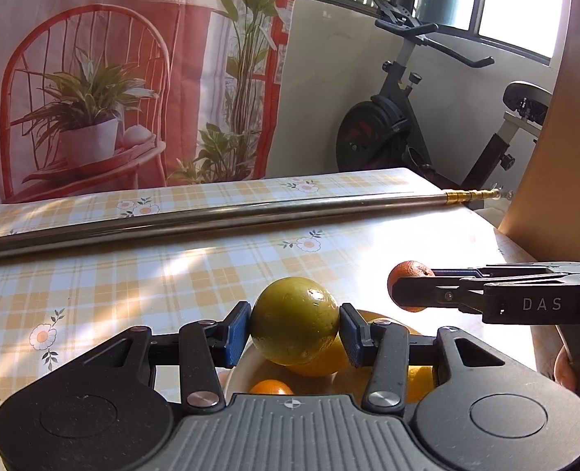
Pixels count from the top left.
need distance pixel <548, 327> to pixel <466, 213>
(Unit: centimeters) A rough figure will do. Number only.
30
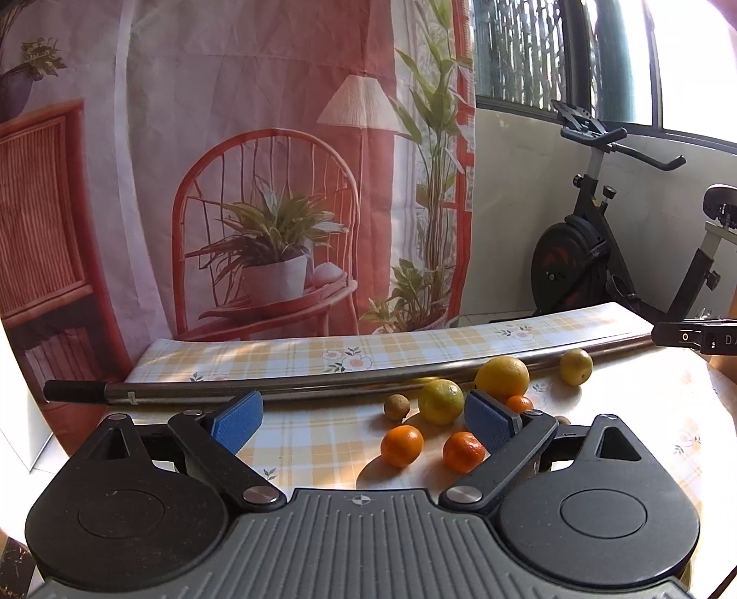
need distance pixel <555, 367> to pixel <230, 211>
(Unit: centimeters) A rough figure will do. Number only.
57
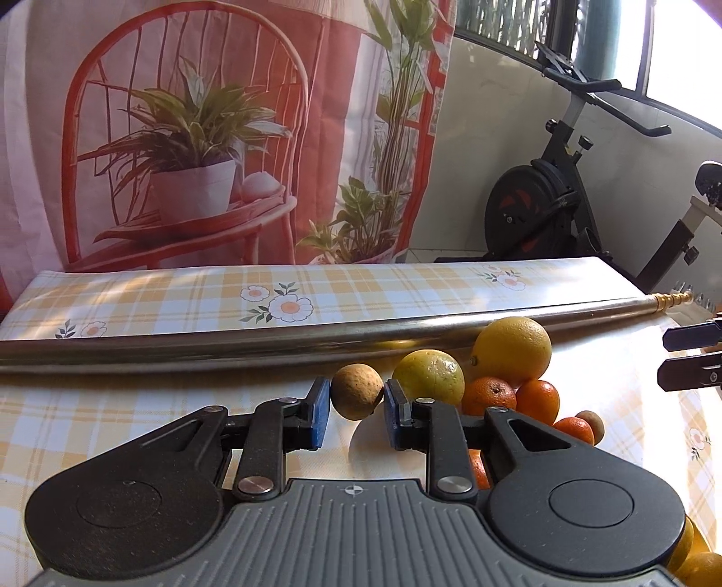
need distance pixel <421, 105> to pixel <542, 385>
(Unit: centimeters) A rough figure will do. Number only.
80
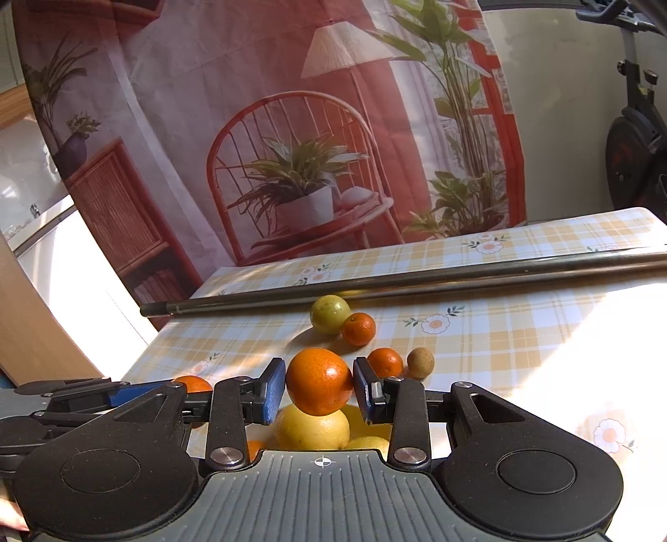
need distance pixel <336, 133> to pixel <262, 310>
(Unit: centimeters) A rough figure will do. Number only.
46
